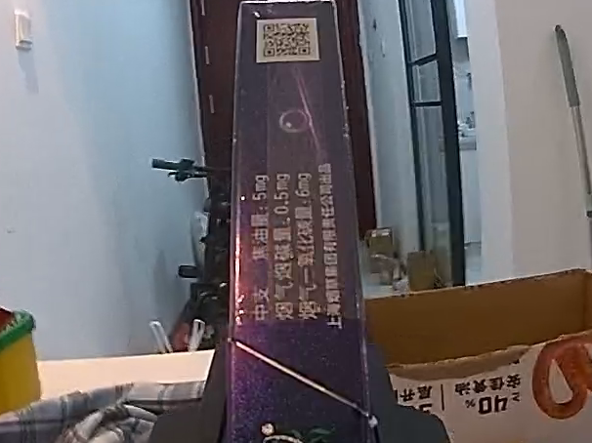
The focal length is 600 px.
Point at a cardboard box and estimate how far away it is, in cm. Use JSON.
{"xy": [550, 364], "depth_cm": 33.5}
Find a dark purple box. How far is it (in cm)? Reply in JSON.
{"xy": [300, 430], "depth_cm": 8.7}
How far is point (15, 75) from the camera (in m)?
1.307
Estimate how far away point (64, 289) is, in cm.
151.3
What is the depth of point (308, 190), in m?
0.104
